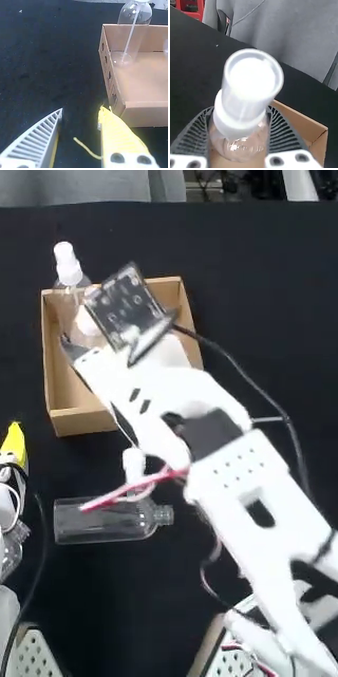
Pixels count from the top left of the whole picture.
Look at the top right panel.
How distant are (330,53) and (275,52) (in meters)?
0.17

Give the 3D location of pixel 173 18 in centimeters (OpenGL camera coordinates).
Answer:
(-24.4, 19.9, -47.4)

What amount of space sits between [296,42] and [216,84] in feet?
1.04

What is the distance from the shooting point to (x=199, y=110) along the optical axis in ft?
0.97

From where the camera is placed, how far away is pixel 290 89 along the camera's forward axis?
0.38 metres

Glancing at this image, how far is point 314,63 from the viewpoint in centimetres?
52.9

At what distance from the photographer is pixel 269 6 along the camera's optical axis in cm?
48.3

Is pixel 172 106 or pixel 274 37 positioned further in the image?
pixel 274 37

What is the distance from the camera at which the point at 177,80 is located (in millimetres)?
331

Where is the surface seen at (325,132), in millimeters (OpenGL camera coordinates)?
(118, -79, -267)

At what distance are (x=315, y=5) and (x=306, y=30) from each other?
0.07 m

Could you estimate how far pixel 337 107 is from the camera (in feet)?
1.20

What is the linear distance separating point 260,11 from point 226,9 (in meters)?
0.13

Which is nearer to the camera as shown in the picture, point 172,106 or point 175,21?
point 172,106

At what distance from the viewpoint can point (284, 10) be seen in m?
0.47

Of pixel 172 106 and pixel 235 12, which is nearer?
pixel 172 106

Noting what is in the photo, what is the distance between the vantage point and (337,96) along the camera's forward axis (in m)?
0.39
